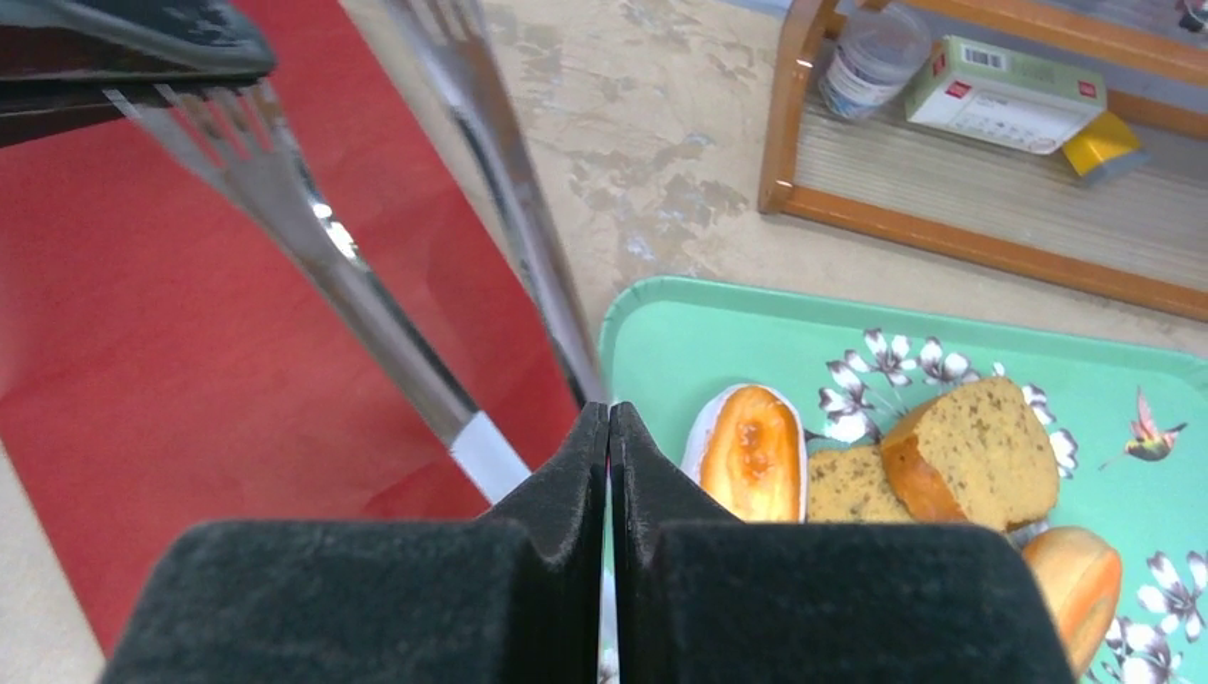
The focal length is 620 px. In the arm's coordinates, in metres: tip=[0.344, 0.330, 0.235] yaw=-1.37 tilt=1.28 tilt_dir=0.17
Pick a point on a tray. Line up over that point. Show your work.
Tray: pixel (698, 335)
Going straight down, the gripper lands at: (574, 518)
Gap right in the image: about 0.077 m
Gap up in the image: about 0.113 m
Image right, in the arm's axes = (cos(yaw), sin(yaw)) = (cos(-1.37), sin(-1.37)) = (0.199, -0.980)
Image up, in the arm's axes = (-sin(yaw), cos(yaw)) = (0.980, 0.199)
Move = gap right * image right + gap up * image up = 0.077 * (0.199, -0.980) + 0.113 * (0.980, 0.199) = (0.126, -0.053) m
Target = tip + move = (0.344, 0.330) + (0.126, -0.053) = (0.470, 0.277) m
Distance to move = sqrt(0.126^2 + (-0.053)^2) = 0.137 m
Lined up to begin with (within 0.02 m)? 0.137 >= 0.02, so no
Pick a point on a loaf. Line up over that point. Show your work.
Loaf: pixel (966, 452)
Going straight down, the gripper lands at: (574, 518)
Gap right in the image: about 0.222 m
Gap up in the image: about 0.033 m
Image right, in the arm's axes = (cos(yaw), sin(yaw)) = (cos(-1.37), sin(-1.37)) = (0.199, -0.980)
Image up, in the arm's axes = (-sin(yaw), cos(yaw)) = (0.980, 0.199)
Move = gap right * image right + gap up * image up = 0.222 * (0.199, -0.980) + 0.033 * (0.980, 0.199) = (0.077, -0.211) m
Target = tip + move = (0.344, 0.330) + (0.077, -0.211) = (0.421, 0.119) m
Distance to move = sqrt(0.077^2 + (-0.211)^2) = 0.225 m
Lined up to begin with (within 0.02 m)? 0.225 >= 0.02, so no
